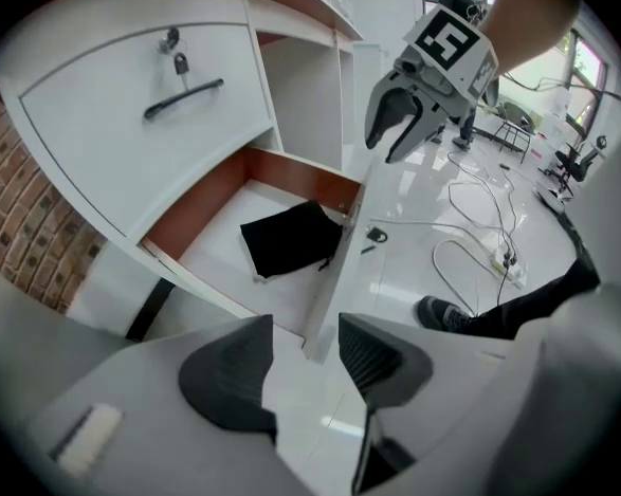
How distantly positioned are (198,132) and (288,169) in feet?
0.654

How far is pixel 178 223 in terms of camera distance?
23.7 centimetres

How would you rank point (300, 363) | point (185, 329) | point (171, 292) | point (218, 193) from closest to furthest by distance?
point (218, 193), point (300, 363), point (185, 329), point (171, 292)

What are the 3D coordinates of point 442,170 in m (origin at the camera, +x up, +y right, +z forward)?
(0.532, 0.946, 0.871)

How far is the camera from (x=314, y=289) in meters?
0.285

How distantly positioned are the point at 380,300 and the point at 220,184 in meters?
0.570

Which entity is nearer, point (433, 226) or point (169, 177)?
point (169, 177)

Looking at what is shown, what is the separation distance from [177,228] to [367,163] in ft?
3.518

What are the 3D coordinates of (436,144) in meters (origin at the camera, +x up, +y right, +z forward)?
(0.962, 1.210, 1.110)

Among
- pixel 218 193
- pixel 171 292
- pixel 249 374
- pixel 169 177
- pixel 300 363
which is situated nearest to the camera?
pixel 249 374

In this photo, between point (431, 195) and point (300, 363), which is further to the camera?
point (431, 195)

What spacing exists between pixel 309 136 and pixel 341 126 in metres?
0.180

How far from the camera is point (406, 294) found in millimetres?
505

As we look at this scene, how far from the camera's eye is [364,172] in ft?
2.884

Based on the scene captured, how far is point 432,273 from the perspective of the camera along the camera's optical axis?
1.744 ft

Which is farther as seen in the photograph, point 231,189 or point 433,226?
point 433,226

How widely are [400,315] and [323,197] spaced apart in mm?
452

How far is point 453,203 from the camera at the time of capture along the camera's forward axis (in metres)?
0.703

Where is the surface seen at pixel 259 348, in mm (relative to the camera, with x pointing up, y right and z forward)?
(-70, -35, 99)

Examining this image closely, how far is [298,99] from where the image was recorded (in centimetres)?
56.5

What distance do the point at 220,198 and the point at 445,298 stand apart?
0.780m

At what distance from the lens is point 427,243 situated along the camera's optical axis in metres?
0.596

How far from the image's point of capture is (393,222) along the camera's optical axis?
66.6cm
